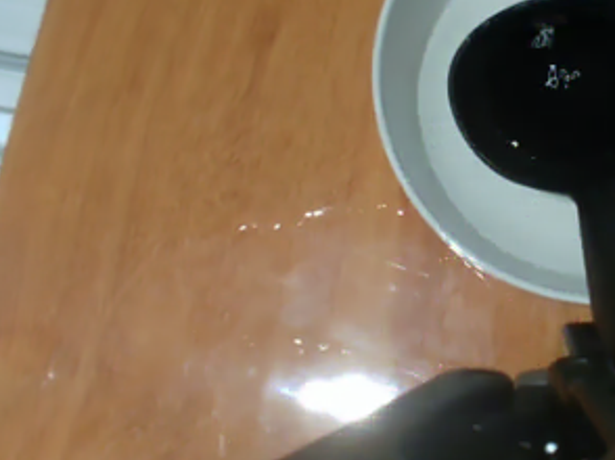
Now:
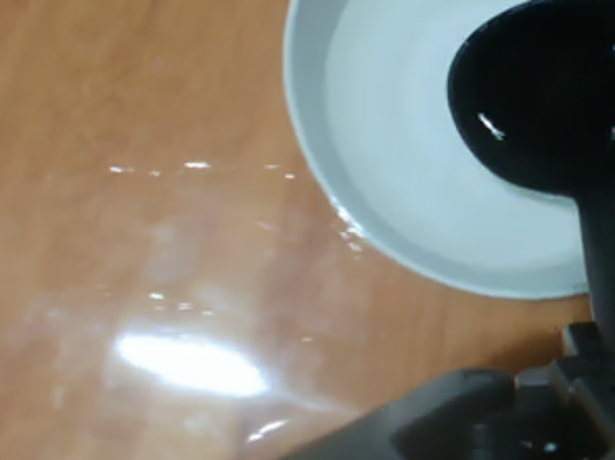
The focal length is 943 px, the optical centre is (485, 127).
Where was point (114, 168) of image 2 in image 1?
[241, 226]
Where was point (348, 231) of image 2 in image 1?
[460, 257]
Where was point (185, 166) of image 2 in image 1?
[304, 215]
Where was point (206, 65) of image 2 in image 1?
[310, 119]
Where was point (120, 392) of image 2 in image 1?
[276, 434]
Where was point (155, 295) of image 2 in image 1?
[297, 341]
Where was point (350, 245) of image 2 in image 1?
[473, 271]
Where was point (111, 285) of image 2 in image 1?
[253, 335]
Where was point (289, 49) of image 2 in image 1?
[380, 93]
